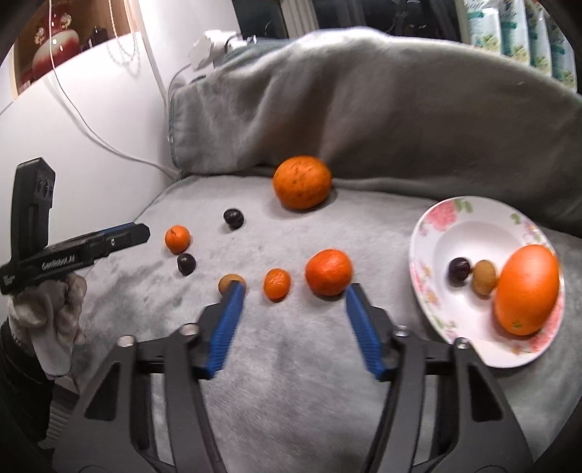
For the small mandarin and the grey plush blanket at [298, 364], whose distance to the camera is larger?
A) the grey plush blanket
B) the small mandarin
B) the small mandarin
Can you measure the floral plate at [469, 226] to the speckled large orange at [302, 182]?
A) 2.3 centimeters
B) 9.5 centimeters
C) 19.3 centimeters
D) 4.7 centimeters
C) 19.3 centimeters
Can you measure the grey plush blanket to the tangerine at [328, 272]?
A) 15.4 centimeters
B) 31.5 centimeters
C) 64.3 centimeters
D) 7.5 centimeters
D) 7.5 centimeters
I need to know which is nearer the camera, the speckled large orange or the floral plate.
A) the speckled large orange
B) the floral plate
B) the floral plate
